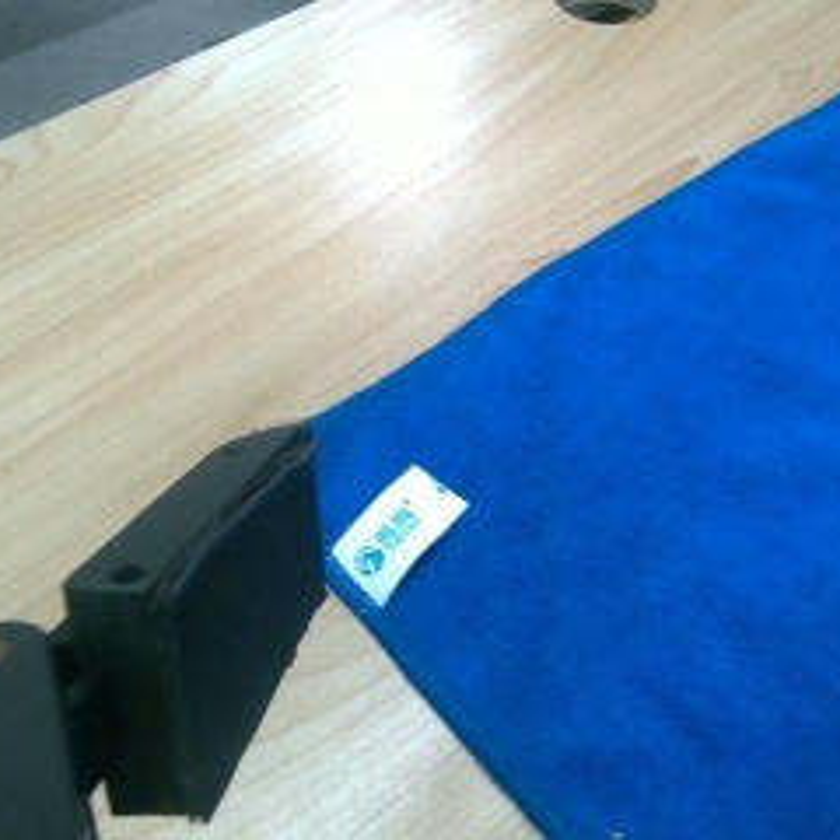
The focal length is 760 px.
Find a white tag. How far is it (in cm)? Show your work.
Location: (414, 512)
Edges: (353, 580), (438, 483)
Span in pixels = √((438 − 353)² + (580 − 483)²) = 129 px
True span ≈ 3.5 cm
Depth = focal length × true span / span in pixels = 760 × 3.5 / 129 = 20.6 cm
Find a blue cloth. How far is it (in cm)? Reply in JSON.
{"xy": [666, 638], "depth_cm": 19.1}
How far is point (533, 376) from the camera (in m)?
0.233
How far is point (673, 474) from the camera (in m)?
0.216
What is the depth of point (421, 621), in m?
0.192
